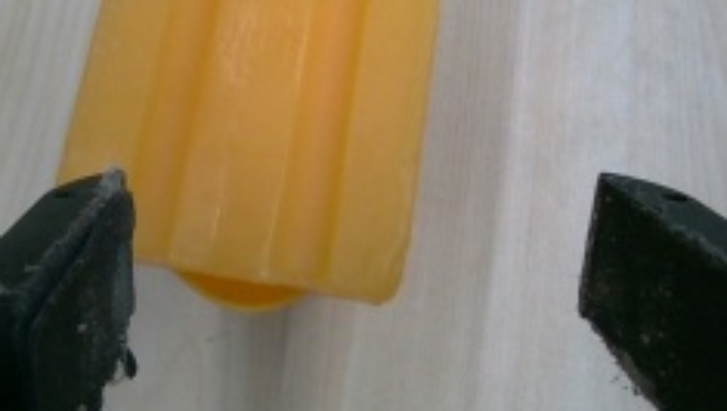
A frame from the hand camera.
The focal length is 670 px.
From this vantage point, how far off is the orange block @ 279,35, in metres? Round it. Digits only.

0.13

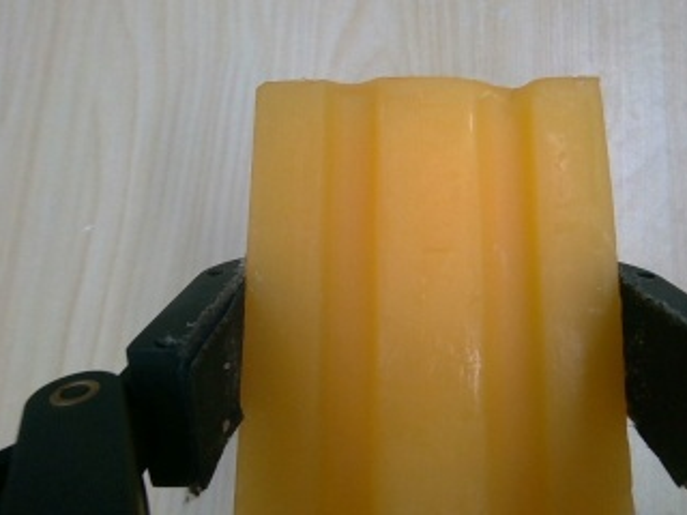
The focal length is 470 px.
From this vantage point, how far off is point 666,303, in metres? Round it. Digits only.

0.07

